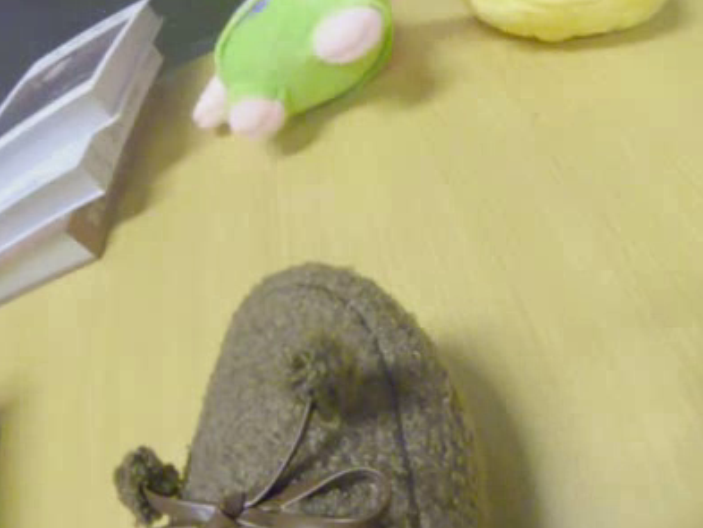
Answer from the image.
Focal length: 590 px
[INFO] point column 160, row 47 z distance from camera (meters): 0.766
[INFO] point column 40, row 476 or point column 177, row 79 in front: point column 40, row 476
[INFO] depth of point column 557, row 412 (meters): 0.228
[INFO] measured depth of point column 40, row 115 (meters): 0.414
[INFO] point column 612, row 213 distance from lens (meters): 0.286
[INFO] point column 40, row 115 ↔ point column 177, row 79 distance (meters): 0.231
